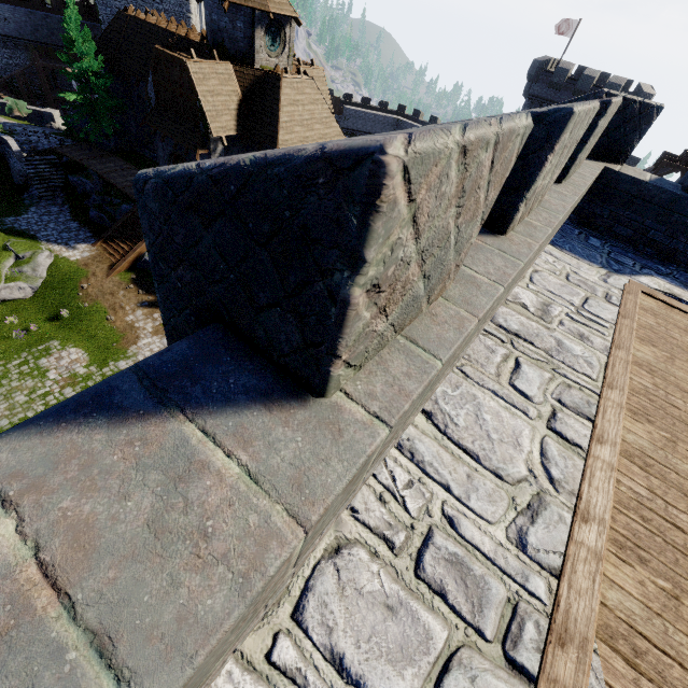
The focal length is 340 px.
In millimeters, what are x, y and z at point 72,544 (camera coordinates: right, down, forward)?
(-753, 556, 955)

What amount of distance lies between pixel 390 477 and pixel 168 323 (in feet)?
5.72

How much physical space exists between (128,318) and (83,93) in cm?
1943

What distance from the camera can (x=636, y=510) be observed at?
8.45 ft

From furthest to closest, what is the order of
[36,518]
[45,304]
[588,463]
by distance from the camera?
[45,304], [588,463], [36,518]

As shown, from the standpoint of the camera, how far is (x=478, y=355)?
345cm

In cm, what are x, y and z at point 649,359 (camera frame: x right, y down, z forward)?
(356, 18, 402)

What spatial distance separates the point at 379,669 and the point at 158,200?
2.39m

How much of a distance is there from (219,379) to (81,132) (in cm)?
3790

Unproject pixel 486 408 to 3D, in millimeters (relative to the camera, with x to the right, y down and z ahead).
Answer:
(1227, 559, 2982)

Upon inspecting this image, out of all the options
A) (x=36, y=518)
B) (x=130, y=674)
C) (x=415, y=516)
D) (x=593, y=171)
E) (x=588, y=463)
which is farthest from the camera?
(x=593, y=171)

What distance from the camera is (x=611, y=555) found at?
7.55 ft

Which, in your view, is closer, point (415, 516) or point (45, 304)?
point (415, 516)

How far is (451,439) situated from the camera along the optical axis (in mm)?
2686

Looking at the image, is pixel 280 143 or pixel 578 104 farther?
pixel 280 143

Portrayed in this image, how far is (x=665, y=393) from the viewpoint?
3632 mm

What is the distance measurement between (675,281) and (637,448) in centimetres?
453

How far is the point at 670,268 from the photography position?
6.16 m

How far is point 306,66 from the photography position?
2600 centimetres

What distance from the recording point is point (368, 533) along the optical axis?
209cm

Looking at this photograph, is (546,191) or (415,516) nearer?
(415,516)

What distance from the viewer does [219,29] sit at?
68.6 feet

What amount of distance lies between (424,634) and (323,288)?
190 centimetres
